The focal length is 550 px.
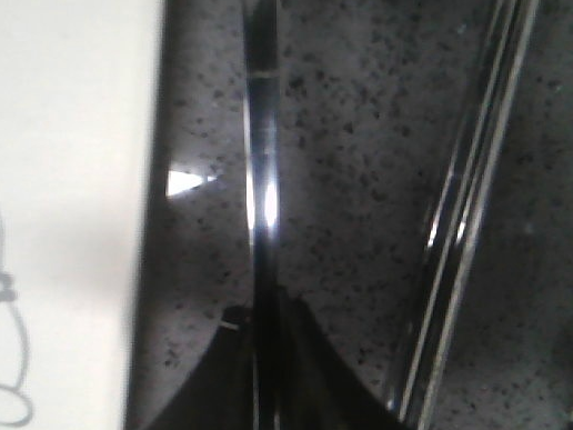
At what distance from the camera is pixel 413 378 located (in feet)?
0.514

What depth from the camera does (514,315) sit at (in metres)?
0.153

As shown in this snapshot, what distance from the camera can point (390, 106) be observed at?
13.8 cm

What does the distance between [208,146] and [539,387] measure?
0.113m

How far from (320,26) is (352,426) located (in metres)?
0.094

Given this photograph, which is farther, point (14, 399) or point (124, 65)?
point (14, 399)

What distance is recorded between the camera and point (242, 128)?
5.44 inches

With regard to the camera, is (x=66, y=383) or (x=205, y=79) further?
(x=66, y=383)

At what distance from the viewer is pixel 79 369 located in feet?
0.506

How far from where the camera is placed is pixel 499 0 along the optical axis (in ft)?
0.429

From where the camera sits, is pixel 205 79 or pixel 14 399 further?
pixel 14 399

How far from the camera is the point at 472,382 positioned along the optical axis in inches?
6.23

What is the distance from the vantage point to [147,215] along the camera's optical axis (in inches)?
5.66

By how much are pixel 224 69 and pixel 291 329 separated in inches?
2.69

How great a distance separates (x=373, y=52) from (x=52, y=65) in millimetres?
79

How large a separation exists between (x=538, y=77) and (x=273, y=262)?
0.081 m

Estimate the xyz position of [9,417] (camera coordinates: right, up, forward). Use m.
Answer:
(-0.081, -0.059, 0.158)

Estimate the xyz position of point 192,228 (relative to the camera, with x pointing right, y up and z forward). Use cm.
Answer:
(-2.5, -0.4, 14.5)

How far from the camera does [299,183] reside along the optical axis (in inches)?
5.60

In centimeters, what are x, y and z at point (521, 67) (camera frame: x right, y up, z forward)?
(5.7, 3.6, 13.6)

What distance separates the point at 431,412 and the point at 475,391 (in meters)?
0.014
